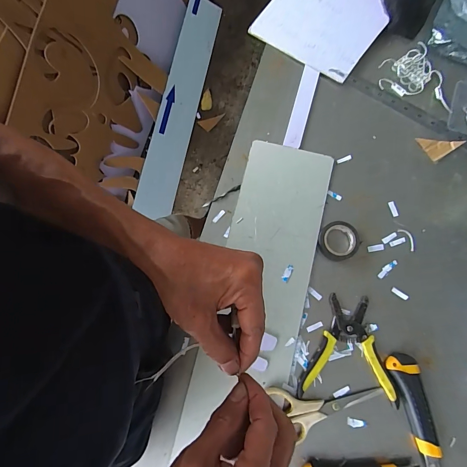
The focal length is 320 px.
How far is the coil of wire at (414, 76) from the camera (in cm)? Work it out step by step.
Edges: (378, 81), (443, 80)
Physical size ≈ 11.2 cm
Apparent size = √((443 − 378)² + (81 − 80)²) = 65 px
Distance from the camera = focal length × physical size / apparent size = 320 × 11.2 / 65 = 55.1 cm
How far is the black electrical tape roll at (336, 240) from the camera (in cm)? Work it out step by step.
Edges: (318, 241), (359, 241)
Physical size ≈ 6.5 cm
Apparent size = 359 − 318 = 41 px
Distance from the camera = focal length × physical size / apparent size = 320 × 6.5 / 41 = 50.7 cm
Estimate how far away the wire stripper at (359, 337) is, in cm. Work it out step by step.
Edges: (330, 294), (398, 407)
Physical size ≈ 19.4 cm
Apparent size = √((398 − 330)² + (407 − 294)²) = 132 px
Distance from the camera = focal length × physical size / apparent size = 320 × 19.4 / 132 = 47.0 cm
